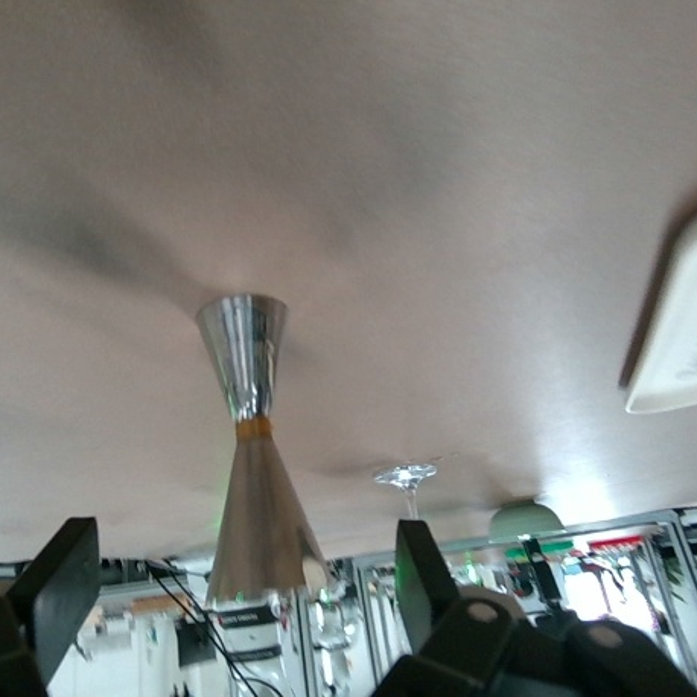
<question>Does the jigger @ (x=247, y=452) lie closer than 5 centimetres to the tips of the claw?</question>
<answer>no</answer>
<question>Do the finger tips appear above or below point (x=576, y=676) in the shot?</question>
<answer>above</answer>
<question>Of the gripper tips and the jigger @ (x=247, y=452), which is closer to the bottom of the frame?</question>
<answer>the gripper tips</answer>
